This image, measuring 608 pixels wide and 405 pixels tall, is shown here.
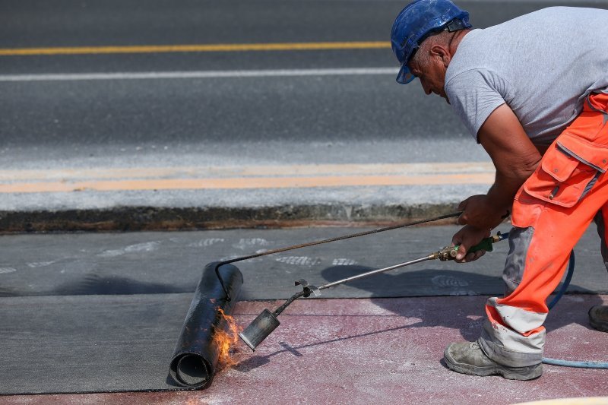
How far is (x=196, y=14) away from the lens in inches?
729

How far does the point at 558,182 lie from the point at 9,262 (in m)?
3.78

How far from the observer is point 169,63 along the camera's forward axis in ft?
50.1

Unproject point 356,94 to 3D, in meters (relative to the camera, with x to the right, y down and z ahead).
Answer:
(0.44, -0.90, 13.51)

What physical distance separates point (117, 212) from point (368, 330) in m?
2.74

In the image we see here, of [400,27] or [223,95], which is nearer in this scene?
[400,27]

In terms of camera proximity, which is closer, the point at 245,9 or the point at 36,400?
the point at 36,400

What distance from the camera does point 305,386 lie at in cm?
614

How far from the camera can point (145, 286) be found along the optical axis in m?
7.95

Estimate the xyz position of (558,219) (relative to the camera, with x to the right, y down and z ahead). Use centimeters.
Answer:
(91, 6, 575)

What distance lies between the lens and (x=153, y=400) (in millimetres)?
6000

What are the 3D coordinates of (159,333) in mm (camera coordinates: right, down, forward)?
(-626, 565, 6988)

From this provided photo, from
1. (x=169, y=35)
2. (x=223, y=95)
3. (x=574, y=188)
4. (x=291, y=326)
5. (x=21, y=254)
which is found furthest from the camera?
(x=169, y=35)

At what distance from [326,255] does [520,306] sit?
8.91 ft

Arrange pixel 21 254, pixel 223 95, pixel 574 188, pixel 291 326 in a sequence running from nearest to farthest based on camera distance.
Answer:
pixel 574 188 → pixel 291 326 → pixel 21 254 → pixel 223 95

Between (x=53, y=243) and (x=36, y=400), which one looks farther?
(x=53, y=243)

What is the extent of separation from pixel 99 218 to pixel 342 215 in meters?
1.40

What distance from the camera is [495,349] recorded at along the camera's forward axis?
242 inches

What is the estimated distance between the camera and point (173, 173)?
10.4m

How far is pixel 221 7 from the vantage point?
1898cm

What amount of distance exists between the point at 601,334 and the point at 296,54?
30.3 feet

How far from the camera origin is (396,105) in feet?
42.7

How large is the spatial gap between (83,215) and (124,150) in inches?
80.0
